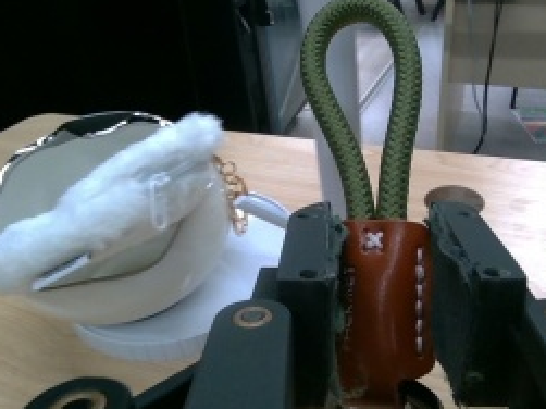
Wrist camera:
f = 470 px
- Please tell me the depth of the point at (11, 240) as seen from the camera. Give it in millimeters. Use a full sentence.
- The point at (11, 240) appears at a camera distance of 205 millimeters.
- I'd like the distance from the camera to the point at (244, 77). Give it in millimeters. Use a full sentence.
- Along the camera's viewing axis, the point at (244, 77) is 1578 millimeters out.
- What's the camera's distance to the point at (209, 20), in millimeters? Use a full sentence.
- Along the camera's viewing axis, the point at (209, 20) is 1442 millimeters out.
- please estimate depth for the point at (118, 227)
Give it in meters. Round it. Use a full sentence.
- Looking through the camera, the point at (118, 227) is about 0.21 meters away.
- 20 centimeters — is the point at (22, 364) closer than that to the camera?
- No.
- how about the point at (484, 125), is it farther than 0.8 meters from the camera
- Yes.
